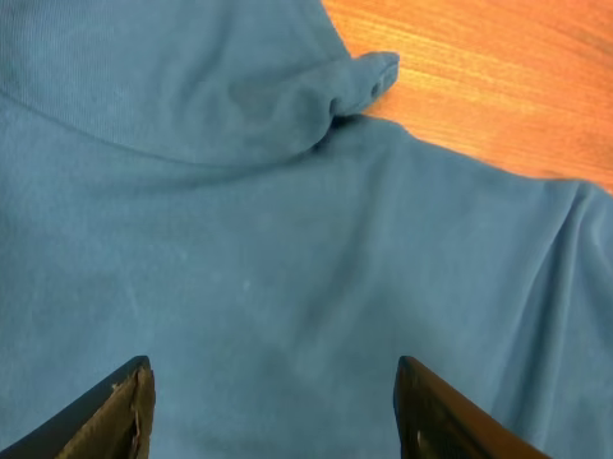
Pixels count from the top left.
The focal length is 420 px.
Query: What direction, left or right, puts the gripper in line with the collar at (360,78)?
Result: right
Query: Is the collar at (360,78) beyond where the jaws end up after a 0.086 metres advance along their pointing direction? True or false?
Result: true
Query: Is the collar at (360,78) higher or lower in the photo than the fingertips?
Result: higher
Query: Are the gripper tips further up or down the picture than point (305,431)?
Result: up
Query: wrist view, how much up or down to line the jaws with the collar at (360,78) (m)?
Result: up: 0.044 metres
